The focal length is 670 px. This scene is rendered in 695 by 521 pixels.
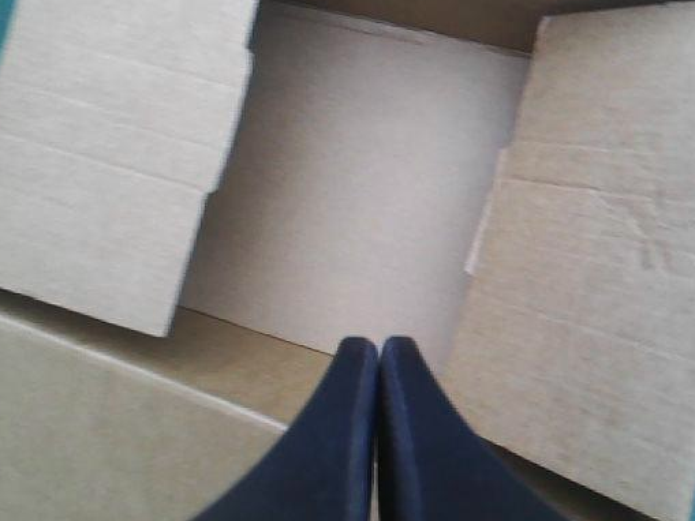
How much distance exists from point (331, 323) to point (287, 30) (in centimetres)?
16.7

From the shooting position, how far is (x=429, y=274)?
0.35 m

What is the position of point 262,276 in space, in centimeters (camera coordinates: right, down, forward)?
(-4.6, 0.8, 36.8)

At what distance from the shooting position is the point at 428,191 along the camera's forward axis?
352 mm

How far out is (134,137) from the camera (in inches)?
9.44

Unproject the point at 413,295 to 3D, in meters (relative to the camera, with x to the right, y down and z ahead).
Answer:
(0.034, 0.018, 0.349)

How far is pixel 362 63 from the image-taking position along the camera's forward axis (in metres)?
0.37

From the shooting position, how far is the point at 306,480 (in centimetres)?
7.7

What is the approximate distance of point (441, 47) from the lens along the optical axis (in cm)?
35.7

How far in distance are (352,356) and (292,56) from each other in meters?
0.30

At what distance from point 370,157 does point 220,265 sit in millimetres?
101

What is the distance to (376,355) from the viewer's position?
0.11 m

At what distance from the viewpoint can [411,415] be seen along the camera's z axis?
9.2cm

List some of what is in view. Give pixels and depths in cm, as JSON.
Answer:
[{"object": "open tray", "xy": [358, 198], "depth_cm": 36.0}]

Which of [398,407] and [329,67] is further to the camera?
[329,67]

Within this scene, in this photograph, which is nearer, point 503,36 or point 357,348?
point 357,348

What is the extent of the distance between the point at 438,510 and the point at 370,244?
287 millimetres
